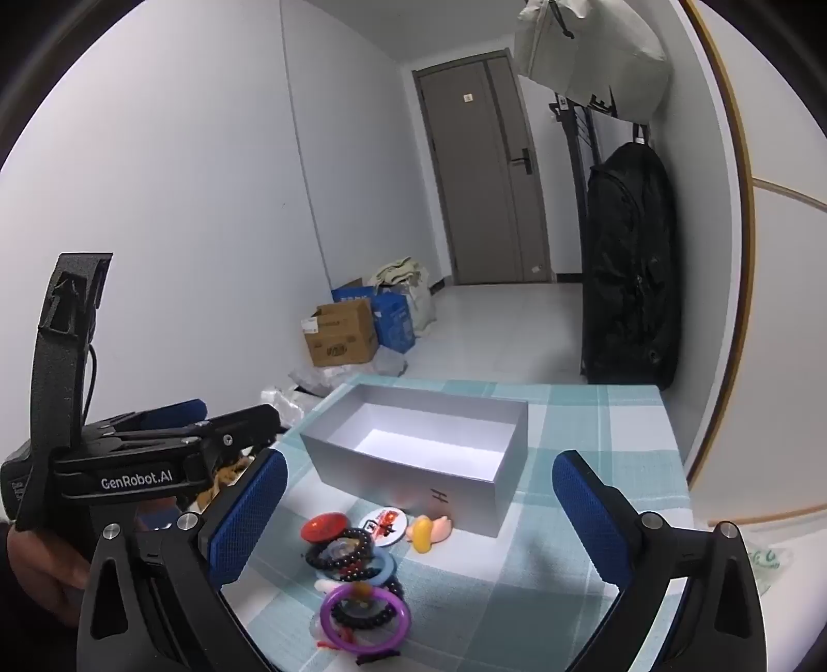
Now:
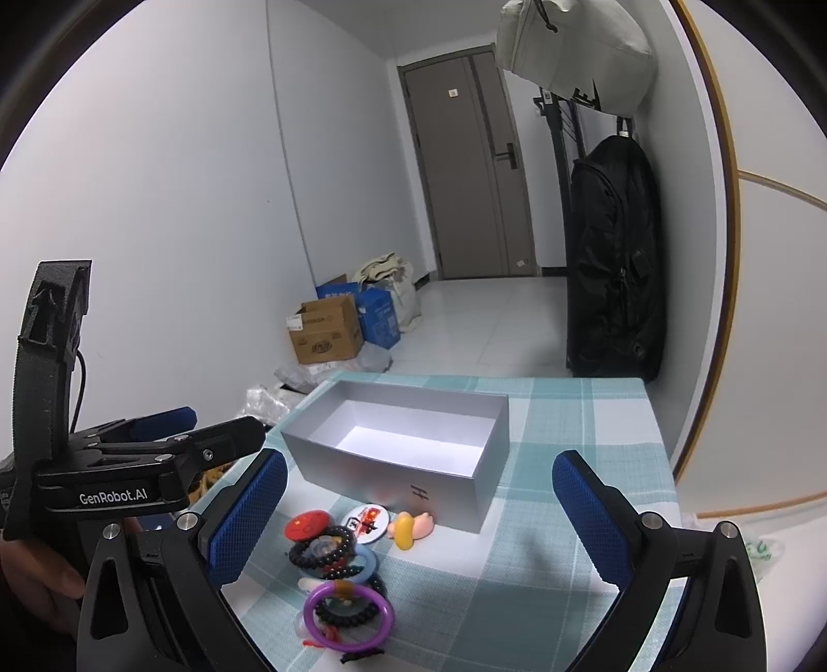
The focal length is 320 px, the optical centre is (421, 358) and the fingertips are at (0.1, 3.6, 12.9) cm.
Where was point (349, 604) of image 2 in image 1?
[366, 606]
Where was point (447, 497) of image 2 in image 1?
[467, 501]
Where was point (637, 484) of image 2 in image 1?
[652, 490]
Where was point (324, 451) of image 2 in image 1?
[342, 453]
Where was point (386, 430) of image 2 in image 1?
[405, 433]
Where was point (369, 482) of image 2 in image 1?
[387, 484]
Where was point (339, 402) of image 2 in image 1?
[357, 405]
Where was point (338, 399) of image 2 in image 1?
[357, 402]
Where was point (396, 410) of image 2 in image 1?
[414, 413]
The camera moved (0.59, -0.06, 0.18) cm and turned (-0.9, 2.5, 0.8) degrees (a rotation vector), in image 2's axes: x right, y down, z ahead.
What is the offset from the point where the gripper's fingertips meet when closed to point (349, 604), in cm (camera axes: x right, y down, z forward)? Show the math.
Match in image 1: (366, 606)
Lens distortion: too large to triangulate
Depth ≈ 16.4 cm
Right of the camera ≈ -4.8 cm
Down from the camera ≈ 16.5 cm
From the fingertips = (right, down, depth) - fingertips = (-4.8, 16.5, 16.4) - (0.1, 3.6, 12.9) = (-4.9, 12.9, 3.5) cm
Would the fingertips close on that exact spot? no
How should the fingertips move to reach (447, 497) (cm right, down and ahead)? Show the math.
Match in image 1: (467, 501)
Lens distortion: small
Without the rotation = (467, 501) rotated by (0.9, -2.5, -0.8) degrees = (454, 494)
Shift in x = 454 - 447 = 7 px, too small to triangulate
Depth ≈ 19.9 cm
Right of the camera ≈ 1.8 cm
Down from the camera ≈ 9.3 cm
From the fingertips = (right, down, depth) - fingertips = (1.8, 9.3, 19.9) - (0.1, 3.6, 12.9) = (1.7, 5.7, 7.0) cm
Would the fingertips close on that exact spot? no
